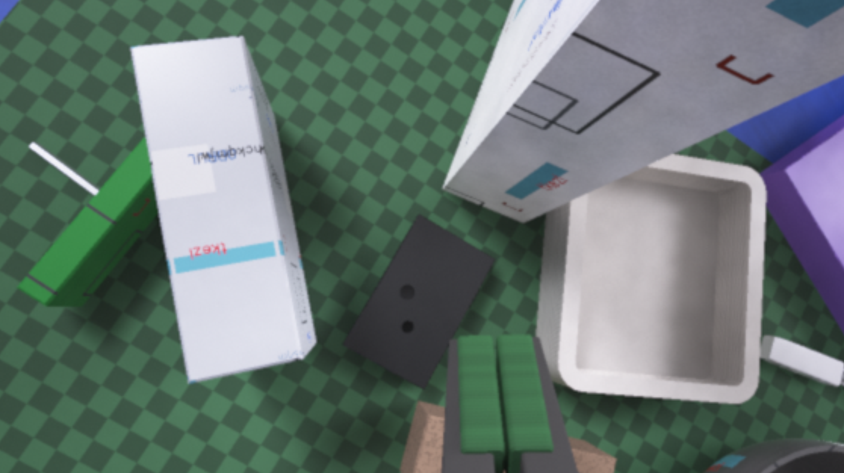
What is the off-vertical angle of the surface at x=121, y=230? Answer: About 0 deg.
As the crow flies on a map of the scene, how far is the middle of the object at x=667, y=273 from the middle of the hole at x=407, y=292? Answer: About 11 cm.
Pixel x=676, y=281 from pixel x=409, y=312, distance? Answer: About 12 cm.
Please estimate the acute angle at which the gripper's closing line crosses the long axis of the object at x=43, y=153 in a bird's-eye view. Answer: About 39 deg.
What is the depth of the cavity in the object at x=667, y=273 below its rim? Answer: About 2 cm.
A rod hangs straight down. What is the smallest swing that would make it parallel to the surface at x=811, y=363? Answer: About 90 deg.
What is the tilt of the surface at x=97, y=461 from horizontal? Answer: About 0 deg.
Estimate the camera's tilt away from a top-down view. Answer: About 11 deg.
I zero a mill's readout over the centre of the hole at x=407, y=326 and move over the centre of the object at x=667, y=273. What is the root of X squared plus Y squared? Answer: About 11 cm.
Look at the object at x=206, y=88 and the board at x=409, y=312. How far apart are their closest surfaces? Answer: About 1 cm.
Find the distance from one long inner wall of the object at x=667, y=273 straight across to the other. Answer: About 7 cm.
